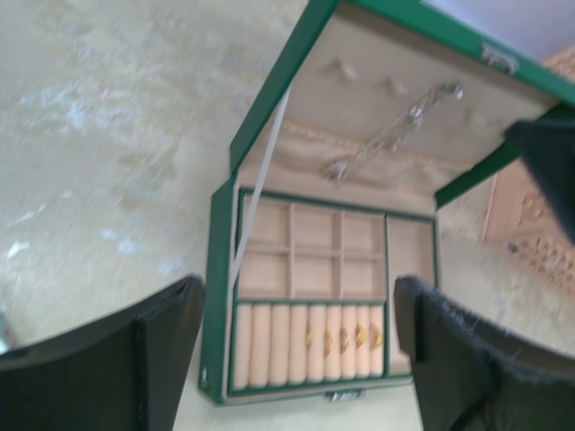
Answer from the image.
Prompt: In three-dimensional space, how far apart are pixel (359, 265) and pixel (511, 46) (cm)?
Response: Pixel (359, 265) and pixel (511, 46) sit about 52.9 centimeters from each other.

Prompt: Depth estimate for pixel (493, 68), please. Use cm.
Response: The range from the camera to pixel (493, 68) is 24.8 centimeters.

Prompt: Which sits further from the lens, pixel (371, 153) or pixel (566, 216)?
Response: Comparing how far pixel (566, 216) and pixel (371, 153) are from the camera, the farther is pixel (371, 153).

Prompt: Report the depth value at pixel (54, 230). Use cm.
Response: Measured from the camera, pixel (54, 230) is 30.8 centimeters away.

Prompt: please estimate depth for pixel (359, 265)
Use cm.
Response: Pixel (359, 265) sits 36.8 centimeters from the camera.

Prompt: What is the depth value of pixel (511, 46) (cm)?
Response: The depth of pixel (511, 46) is 62.6 centimeters.

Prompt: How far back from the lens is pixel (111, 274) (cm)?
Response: Along the camera's viewing axis, pixel (111, 274) is 31.8 centimeters out.

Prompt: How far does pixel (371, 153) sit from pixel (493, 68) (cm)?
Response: distance from pixel (493, 68) to pixel (371, 153) is roughly 11.1 centimeters

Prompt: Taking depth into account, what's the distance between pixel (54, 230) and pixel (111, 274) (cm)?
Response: The estimated distance from pixel (111, 274) to pixel (54, 230) is 5.3 centimeters.

